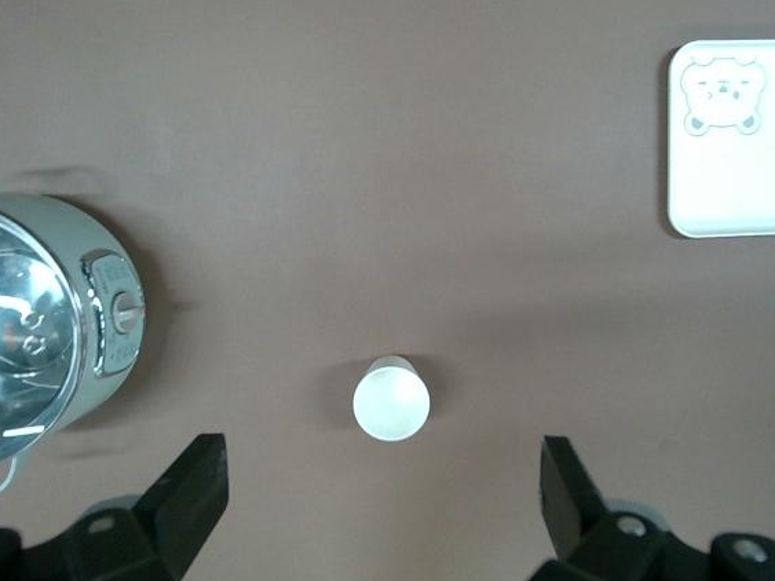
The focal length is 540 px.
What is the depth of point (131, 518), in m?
0.11
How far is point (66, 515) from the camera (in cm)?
61.1
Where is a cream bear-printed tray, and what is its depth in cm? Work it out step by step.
Location: (760, 113)
Opposite edges: (760, 41), (760, 233)
Size in the image = 233 - 41 = 192 px
True size: about 22.0 cm
Depth = focal length * true size / size in the image = 540 * 22.0 / 192 = 61.9 cm
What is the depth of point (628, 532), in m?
0.10
